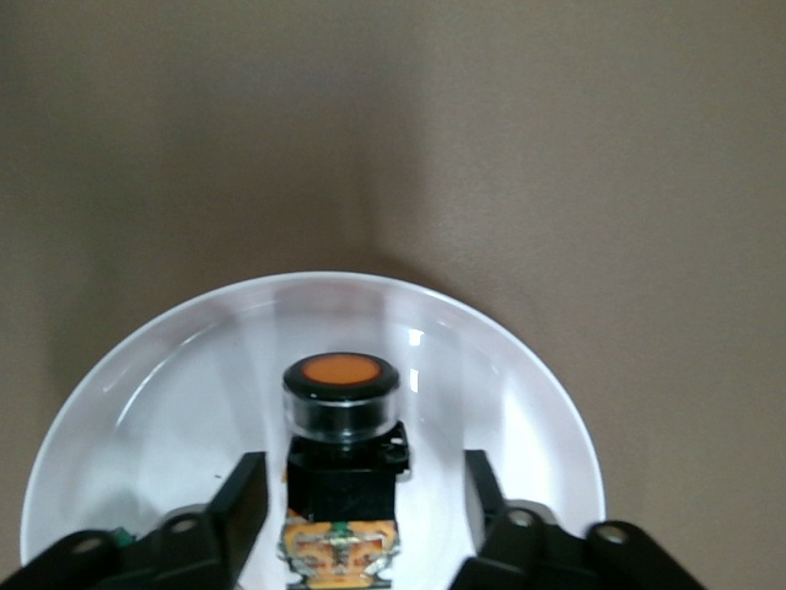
Question: Could you estimate how far the orange switch at column 340, row 425 is from the camera? Measure in inches. Round it.
Answer: 5 inches

Question: Is 6 inches more than the distance from the fingertips to the small white plate at column 147, row 370? Return a boolean.
Answer: true

